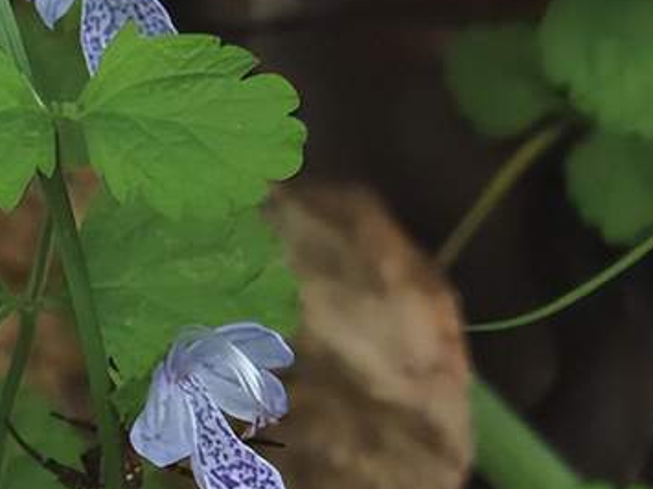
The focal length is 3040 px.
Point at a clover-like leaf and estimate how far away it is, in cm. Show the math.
Location: (188, 125)
Edge pixels: (80, 98), (300, 155)
Size in pixels = √((300 - 80)² + (155 - 98)²) = 227 px
Real size ≈ 1.8 cm
Depth = focal length · real size / size in pixels = 3040 · 1.8 / 227 = 24.1 cm
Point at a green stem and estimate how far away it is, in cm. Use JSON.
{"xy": [15, 379], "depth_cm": 26.0}
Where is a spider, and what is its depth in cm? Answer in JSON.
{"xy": [96, 484], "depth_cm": 25.8}
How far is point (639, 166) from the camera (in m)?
0.340
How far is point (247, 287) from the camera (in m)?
0.268
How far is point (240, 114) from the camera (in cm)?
24.1
